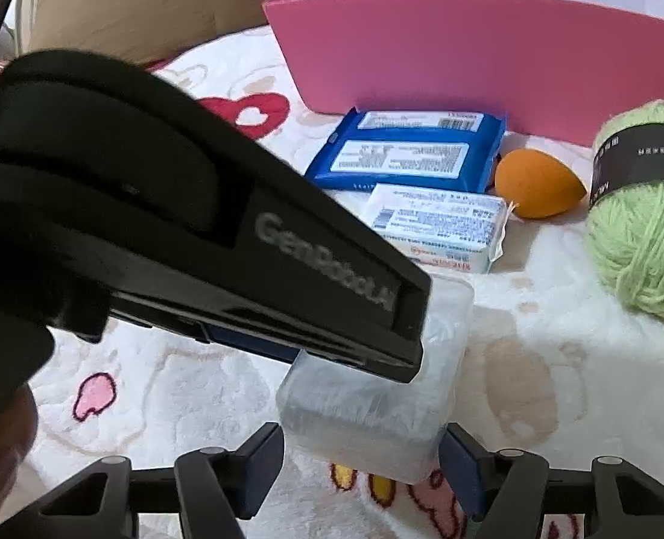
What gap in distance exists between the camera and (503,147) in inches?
10.98

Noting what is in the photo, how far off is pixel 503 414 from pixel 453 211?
10.7cm

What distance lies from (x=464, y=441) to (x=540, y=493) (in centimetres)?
3.6

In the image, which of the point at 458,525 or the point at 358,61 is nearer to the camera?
the point at 458,525

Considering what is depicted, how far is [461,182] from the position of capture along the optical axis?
246 millimetres

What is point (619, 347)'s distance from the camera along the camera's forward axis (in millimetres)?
169

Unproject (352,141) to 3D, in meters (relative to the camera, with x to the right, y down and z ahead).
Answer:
(0.013, -0.090, 0.304)

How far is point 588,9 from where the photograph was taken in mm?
188

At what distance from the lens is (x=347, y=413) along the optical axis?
125 millimetres

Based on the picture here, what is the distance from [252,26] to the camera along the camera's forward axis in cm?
53.1

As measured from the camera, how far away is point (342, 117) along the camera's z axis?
0.35m

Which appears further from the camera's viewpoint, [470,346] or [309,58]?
[309,58]

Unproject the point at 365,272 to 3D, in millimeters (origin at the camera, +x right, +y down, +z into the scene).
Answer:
(5, 0, 71)

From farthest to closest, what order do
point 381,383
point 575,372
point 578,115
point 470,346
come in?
point 578,115, point 470,346, point 575,372, point 381,383

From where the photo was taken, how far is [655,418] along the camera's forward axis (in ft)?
0.47

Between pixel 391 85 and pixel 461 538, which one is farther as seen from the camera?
pixel 391 85

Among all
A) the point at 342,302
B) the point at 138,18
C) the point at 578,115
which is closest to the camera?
the point at 342,302

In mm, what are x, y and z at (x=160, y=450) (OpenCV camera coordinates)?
(-85, 84, 193)

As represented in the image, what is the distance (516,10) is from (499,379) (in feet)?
0.67

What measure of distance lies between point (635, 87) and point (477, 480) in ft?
0.82

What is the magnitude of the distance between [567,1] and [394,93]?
14.6cm

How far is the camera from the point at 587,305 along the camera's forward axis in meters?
0.19

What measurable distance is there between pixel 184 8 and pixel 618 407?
25.28 inches
